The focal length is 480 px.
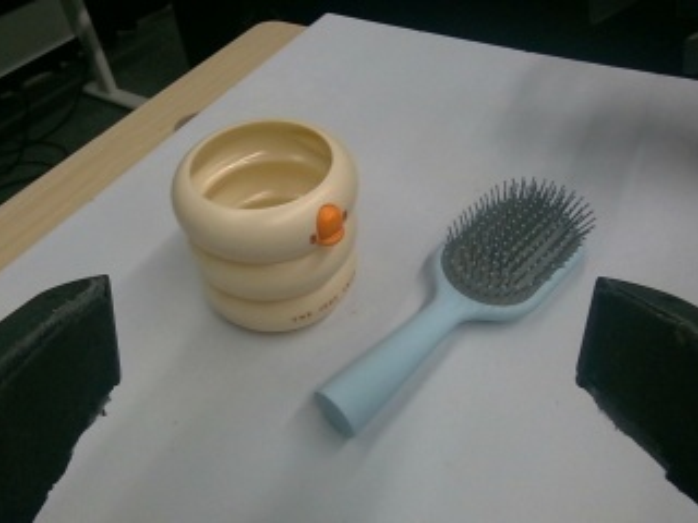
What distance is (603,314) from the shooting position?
0.284 feet

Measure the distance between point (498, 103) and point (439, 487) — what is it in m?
0.362

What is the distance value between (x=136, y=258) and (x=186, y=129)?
164 millimetres

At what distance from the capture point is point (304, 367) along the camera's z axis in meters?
0.284

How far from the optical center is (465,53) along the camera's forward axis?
535mm

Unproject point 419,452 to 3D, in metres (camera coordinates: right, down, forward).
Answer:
(0.037, 0.101, 0.253)

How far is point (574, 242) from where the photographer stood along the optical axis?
319 mm

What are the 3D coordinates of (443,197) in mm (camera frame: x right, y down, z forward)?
(74, -51, 382)

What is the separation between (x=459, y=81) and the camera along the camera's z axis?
19.51 inches

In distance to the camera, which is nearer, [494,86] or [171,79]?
[494,86]

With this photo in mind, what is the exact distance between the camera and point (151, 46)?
205.9 cm

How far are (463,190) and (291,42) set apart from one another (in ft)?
1.024

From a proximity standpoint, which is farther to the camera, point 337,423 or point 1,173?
point 1,173

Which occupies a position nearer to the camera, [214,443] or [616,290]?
[616,290]

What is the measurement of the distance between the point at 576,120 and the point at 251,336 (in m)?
0.355

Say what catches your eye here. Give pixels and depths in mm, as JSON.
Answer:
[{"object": "handle", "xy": [393, 362], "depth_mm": 261}]

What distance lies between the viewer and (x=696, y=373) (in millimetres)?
72

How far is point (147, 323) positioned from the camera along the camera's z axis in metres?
0.301
